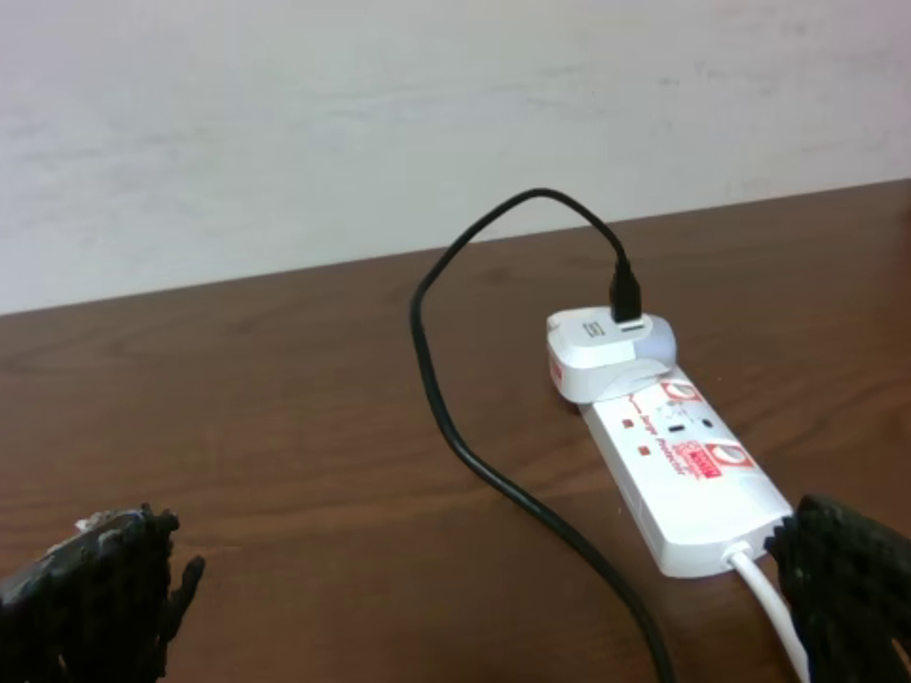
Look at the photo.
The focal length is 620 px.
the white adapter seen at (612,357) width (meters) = 0.07
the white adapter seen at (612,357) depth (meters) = 0.34
